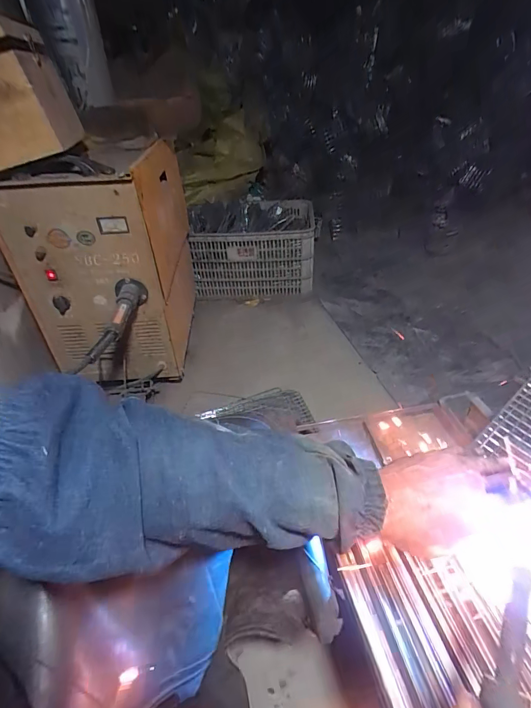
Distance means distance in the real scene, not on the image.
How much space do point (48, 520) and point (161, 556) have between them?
12.1 centimetres

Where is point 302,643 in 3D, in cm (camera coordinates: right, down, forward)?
(6.9, 54.3, 70.9)

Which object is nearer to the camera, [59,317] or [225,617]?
[225,617]

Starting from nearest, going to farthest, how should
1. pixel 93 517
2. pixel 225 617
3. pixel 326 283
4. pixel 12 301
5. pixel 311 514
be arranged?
pixel 93 517 < pixel 311 514 < pixel 225 617 < pixel 12 301 < pixel 326 283

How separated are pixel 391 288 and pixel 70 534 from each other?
1791mm

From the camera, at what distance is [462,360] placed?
133.9 centimetres

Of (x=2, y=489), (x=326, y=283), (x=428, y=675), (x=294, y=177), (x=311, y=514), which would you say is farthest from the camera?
(x=294, y=177)

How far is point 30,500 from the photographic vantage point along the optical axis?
0.732 ft

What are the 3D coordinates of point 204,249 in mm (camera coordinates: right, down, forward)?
(-267, -457, 1659)

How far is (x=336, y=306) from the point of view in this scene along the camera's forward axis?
1628mm

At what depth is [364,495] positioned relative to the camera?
297 millimetres

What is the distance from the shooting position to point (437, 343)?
1432mm

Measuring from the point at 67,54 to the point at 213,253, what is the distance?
3.011 ft

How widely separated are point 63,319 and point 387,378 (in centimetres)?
106.4

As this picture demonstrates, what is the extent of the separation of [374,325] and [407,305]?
0.23 m

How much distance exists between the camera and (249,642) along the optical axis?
2.333ft

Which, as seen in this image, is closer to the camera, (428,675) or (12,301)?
(428,675)

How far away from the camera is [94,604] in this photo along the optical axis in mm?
367

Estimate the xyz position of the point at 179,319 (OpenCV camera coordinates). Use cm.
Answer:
(-29.1, -11.8, 127.6)

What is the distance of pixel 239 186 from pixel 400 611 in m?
2.18

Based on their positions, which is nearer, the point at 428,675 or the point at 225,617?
the point at 428,675

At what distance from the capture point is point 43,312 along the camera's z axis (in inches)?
42.63

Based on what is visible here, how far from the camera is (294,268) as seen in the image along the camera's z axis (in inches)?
66.07
